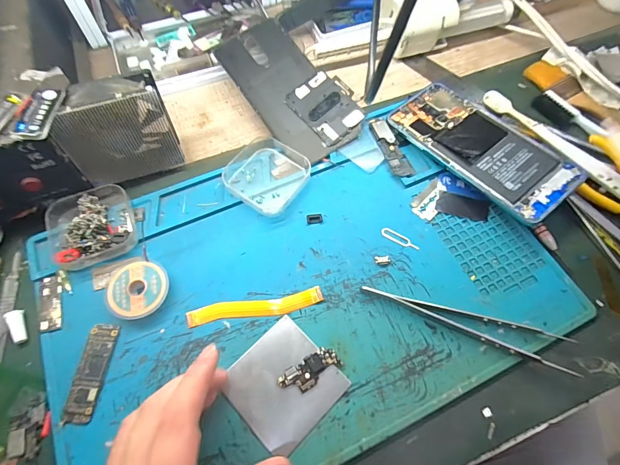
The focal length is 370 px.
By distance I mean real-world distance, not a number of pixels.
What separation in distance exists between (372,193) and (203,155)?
16.3 cm

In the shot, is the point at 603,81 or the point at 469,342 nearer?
the point at 469,342

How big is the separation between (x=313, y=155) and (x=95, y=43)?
28.2 centimetres

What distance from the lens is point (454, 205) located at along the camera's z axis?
31.9 centimetres

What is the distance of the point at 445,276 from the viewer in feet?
0.947

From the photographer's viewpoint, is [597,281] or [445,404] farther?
[597,281]

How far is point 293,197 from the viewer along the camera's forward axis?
0.319 metres

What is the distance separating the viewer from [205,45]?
409 mm

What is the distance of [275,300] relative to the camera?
28.1 centimetres

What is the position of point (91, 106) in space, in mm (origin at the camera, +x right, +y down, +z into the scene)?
(-152, -88, 256)

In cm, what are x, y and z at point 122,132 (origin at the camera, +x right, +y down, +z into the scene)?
(-14.8, -7.9, 29.0)

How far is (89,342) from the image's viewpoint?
10.31 inches

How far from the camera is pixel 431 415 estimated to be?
0.245 meters

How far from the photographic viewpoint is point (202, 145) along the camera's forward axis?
0.355 metres

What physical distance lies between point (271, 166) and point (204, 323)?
14.8 cm

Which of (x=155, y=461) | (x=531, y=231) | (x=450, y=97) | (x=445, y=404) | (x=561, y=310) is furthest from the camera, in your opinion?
(x=450, y=97)

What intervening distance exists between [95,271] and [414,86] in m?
0.349

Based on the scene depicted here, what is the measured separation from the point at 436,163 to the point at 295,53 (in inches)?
6.82

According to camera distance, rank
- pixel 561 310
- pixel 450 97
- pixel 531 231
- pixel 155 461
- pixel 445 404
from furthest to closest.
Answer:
pixel 450 97 → pixel 531 231 → pixel 561 310 → pixel 445 404 → pixel 155 461

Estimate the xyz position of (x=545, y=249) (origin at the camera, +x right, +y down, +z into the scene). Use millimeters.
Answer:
(191, 14, 298)

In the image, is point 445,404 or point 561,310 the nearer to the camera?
point 445,404

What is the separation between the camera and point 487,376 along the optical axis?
0.255 m

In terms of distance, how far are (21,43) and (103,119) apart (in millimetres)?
96
